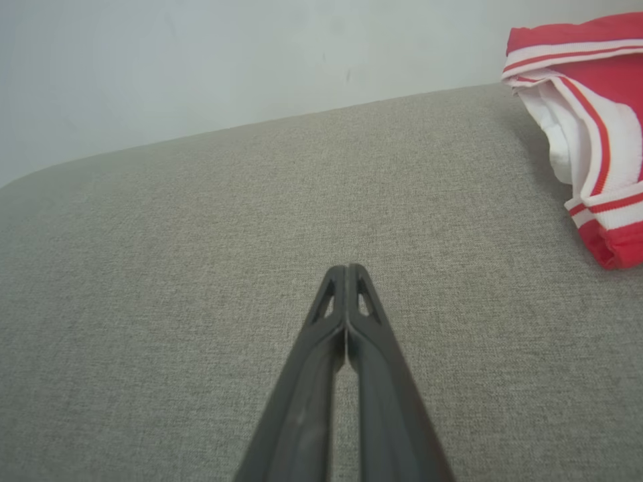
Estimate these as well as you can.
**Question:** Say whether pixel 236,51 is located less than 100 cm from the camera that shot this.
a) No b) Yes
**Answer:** b

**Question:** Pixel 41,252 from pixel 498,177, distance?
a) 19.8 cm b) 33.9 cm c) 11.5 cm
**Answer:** b

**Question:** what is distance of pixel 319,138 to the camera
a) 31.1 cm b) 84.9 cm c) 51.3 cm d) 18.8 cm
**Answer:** a

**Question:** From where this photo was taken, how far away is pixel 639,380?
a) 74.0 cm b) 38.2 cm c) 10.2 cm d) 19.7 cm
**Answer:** c

